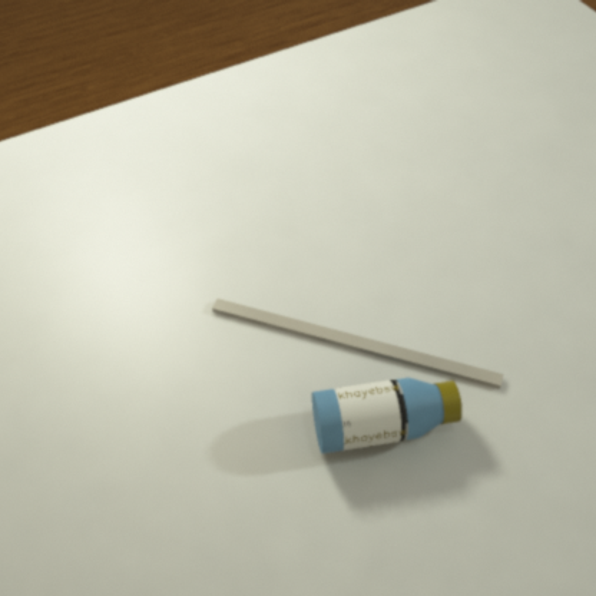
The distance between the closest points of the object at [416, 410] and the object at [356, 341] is 25 mm.
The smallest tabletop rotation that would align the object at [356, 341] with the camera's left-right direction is 19 degrees.
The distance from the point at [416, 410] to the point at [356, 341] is 96 mm.
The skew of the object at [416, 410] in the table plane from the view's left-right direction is 9 degrees.
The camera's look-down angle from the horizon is 51 degrees.
